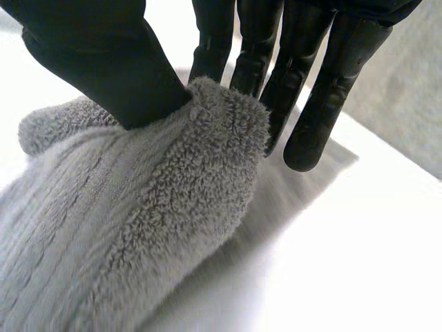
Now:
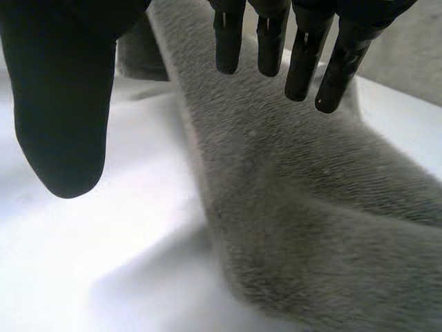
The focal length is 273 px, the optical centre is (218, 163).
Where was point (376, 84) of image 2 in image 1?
[376, 134]
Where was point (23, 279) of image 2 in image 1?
out of view
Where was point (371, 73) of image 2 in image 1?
[374, 123]
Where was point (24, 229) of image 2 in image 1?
out of view
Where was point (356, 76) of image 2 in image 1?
[357, 122]
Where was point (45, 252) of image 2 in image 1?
out of view
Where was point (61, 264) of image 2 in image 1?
out of view
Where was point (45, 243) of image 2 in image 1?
out of view
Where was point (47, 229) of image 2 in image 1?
out of view
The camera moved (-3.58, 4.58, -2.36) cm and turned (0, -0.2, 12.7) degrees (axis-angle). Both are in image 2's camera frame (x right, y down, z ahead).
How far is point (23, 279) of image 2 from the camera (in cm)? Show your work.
Match in image 1: out of view, so can't triangulate
Depth by eye ≈ 32.7 cm
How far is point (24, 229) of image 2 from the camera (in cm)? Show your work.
Match in image 1: out of view, so can't triangulate
Depth by eye ≈ 36.7 cm
